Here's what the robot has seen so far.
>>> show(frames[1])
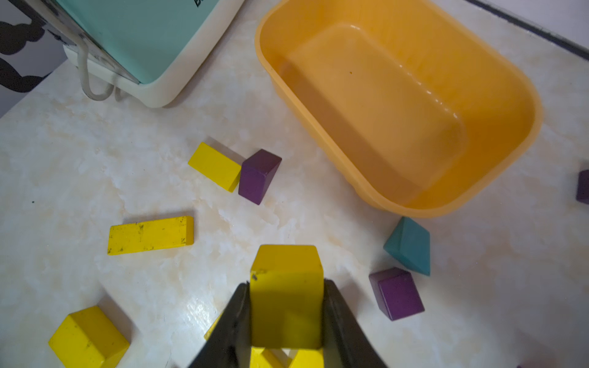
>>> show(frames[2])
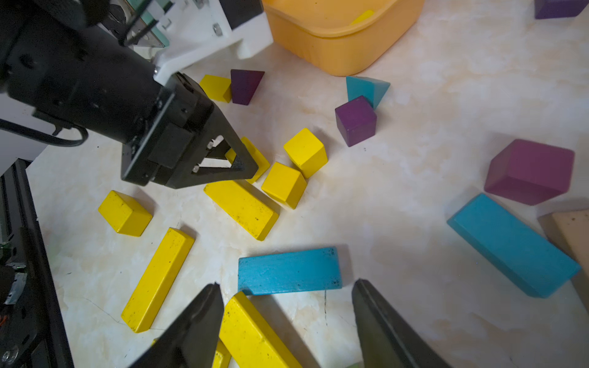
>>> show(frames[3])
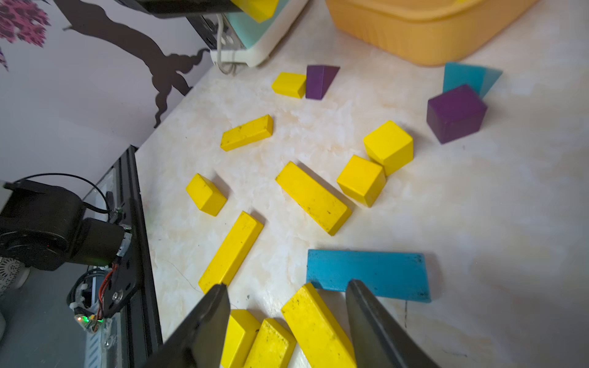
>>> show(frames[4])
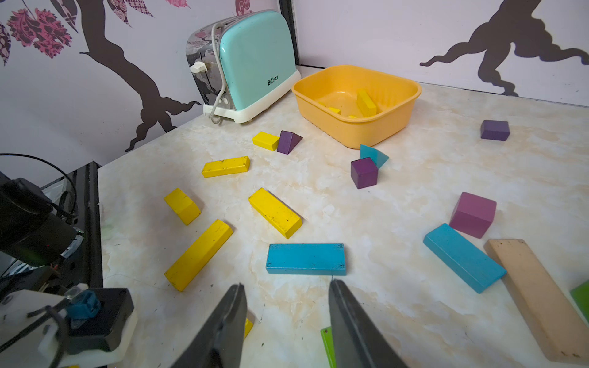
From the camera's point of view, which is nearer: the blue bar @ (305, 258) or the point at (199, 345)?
It's the point at (199, 345).
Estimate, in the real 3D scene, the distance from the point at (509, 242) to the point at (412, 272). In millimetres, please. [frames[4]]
approx 97 mm
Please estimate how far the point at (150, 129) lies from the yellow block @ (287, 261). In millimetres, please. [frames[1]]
About 273 mm apart.
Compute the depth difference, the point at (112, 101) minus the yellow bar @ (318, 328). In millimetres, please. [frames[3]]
The gap is 354 mm.
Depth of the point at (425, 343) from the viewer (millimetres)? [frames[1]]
About 188 mm from the camera.
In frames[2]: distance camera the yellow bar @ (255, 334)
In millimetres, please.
It's 156 mm away.
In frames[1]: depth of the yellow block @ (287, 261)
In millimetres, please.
Depth: 92 mm.
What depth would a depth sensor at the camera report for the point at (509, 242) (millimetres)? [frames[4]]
Estimated at 206 mm.
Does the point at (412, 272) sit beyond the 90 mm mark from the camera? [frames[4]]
yep
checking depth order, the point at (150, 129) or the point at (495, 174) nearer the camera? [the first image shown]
The point at (495, 174) is the nearer one.
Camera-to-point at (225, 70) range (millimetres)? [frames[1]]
Its depth is about 284 mm.
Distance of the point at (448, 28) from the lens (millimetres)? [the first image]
That's 193 mm.
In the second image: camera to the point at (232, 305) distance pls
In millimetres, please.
166 mm or so.
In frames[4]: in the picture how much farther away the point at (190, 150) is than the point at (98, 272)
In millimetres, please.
It's 201 mm farther away.
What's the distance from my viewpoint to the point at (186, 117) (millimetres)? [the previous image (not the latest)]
473 mm, roughly.
